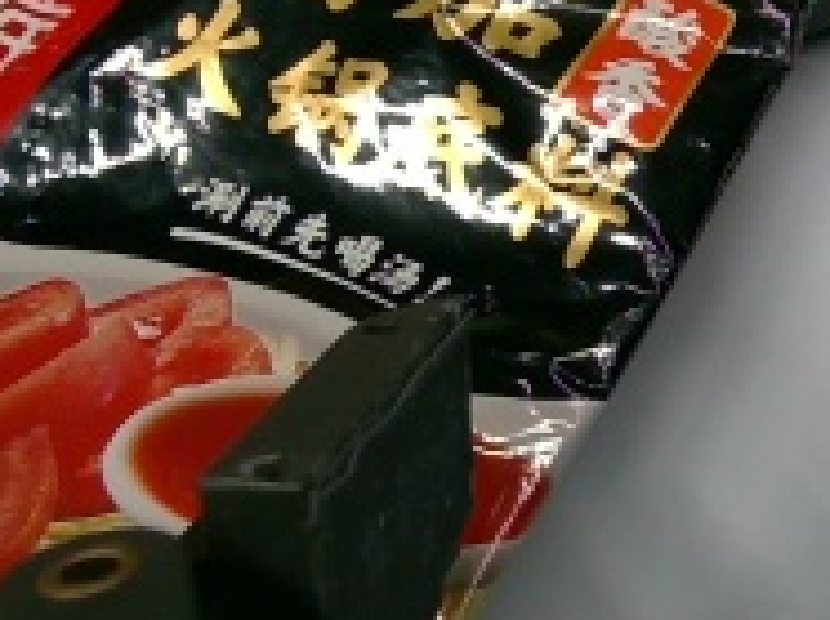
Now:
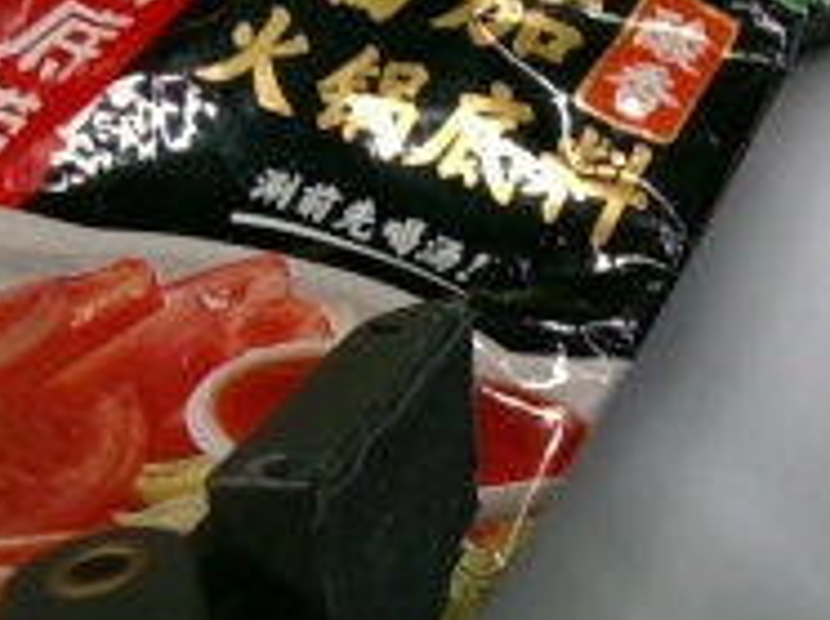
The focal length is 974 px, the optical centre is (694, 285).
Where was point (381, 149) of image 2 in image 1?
[335, 156]
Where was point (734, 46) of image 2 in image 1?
[730, 39]
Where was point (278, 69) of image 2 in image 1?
[226, 66]
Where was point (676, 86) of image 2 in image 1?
[663, 85]
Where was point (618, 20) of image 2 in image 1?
[601, 10]
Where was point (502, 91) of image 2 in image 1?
[469, 92]
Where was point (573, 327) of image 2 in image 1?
[542, 362]
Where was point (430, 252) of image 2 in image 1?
[386, 273]
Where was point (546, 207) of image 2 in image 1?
[515, 223]
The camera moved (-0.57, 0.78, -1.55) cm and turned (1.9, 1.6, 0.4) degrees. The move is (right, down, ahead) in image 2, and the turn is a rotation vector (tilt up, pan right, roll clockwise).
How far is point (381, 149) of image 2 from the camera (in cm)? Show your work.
Same point in image 1: (335, 156)
Lens distortion: small
Without the rotation = (335, 156) rotated by (-1.9, -1.6, -0.4) degrees = (304, 190)
Disparity in x = 304 - 381 = -77 px
Pixels from centre = 304 - 694 = -390 px
Depth = (focal length * move right - pixels from centre * move ahead) / disparity = (974 * (-0.57) - (-390) * (-1.55)) / (-77) = (-555.18 - 604.5) / (-77) = -1159.68 / (-77) = 15.1 cm
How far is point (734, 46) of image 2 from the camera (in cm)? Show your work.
Same point in image 1: (730, 39)
Lens distortion: small
Without the rotation = (730, 39) rotated by (-1.9, -1.6, -0.4) degrees = (701, 73)
Disparity in x = 701 - 734 = -33 px
Pixels from centre = 701 - 694 = 7 px
Depth = (focal length * move right - pixels from centre * move ahead) / disparity = (974 * (-0.57) - 7 * (-1.55)) / (-33) = (-555.18 - (-10.85)) / (-33) = -544.33 / (-33) = 16.5 cm
